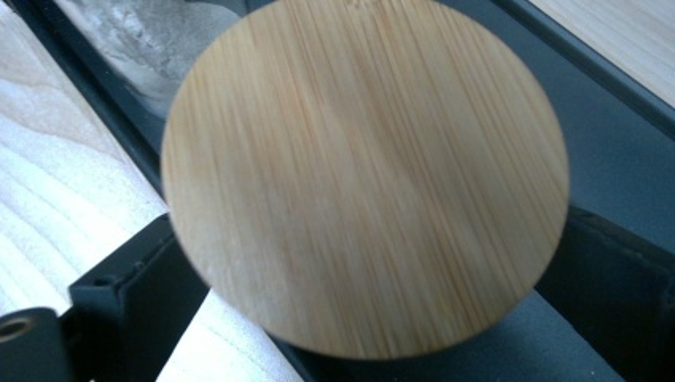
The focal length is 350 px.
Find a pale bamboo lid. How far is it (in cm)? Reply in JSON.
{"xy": [366, 180], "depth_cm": 5.6}
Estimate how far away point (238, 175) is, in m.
0.06
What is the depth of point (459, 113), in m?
0.06
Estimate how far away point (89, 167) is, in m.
0.16
